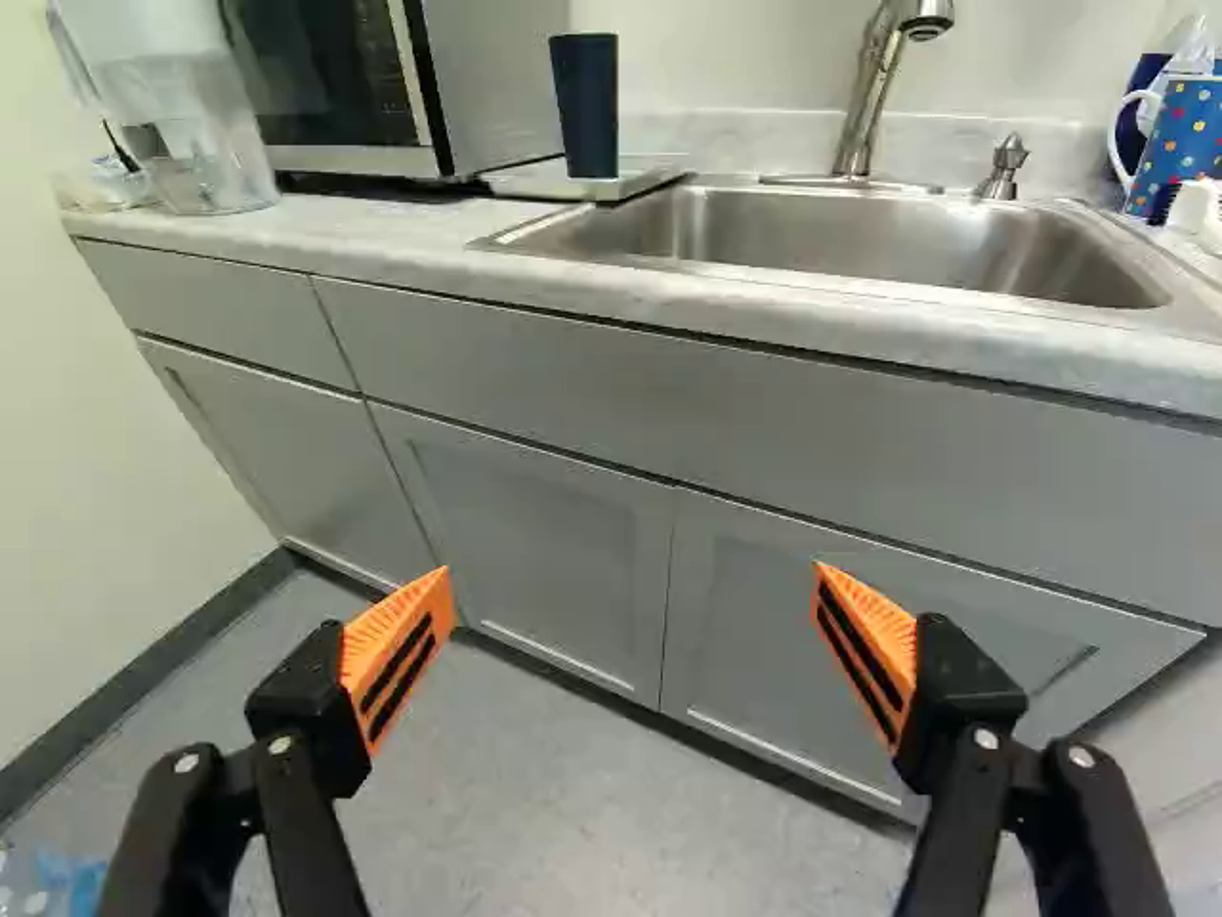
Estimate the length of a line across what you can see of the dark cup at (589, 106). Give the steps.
True span ≈ 7.8 cm
Endpoints: (558, 106), (617, 106)
Apparent span = 617 - 558 = 59 px
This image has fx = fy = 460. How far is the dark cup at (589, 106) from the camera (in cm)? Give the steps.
Distance = focal length · true span / apparent span = 460 · 7.8 / 59 = 60.8 cm
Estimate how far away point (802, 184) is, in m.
0.689
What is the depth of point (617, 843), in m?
0.796
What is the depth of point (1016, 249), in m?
0.595
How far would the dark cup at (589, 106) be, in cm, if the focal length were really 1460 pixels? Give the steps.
Distance = focal length · true span / apparent span = 1460 · 7.8 / 59 = 193.0 cm
